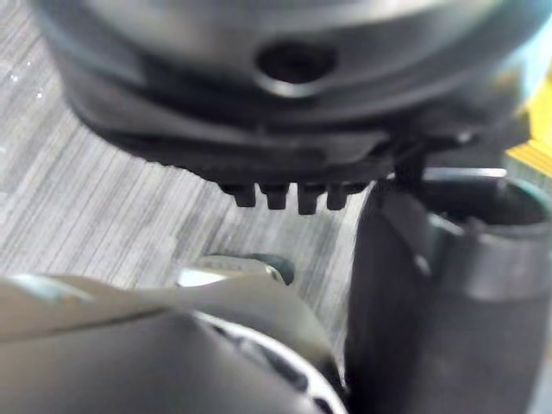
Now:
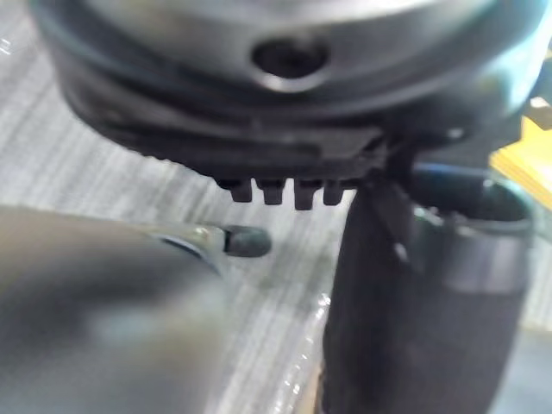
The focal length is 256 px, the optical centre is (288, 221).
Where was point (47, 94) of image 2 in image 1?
[79, 136]
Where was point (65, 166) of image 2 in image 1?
[93, 201]
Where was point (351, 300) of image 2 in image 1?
on the gripper
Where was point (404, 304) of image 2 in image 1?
on the gripper
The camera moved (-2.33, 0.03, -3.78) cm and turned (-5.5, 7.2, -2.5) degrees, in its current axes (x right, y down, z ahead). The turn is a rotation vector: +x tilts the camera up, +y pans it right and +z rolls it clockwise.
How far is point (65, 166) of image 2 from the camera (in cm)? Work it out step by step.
In image 1: (93, 201)
Lens distortion: small
Corrected for the turn = (93, 201) rotated by (5.5, -7.2, 2.5) degrees = (35, 162)
Disparity in x = 35 − 65 = -30 px
Pixels from centre = 35 − 288 = -253 px
Depth = (focal length × move right − pixels from centre × move ahead) ÷ disparity = (256 × (-2.33) − (-253) × (-3.78)) ÷ (-30) = (-596.48 − 956.34) ÷ (-30) = -1552.82 ÷ (-30) = 51.8 cm
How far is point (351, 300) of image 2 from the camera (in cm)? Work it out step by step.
In image 1: it moves with the camera, so can't triangulate
Depth by eye ≈ 6.3 cm
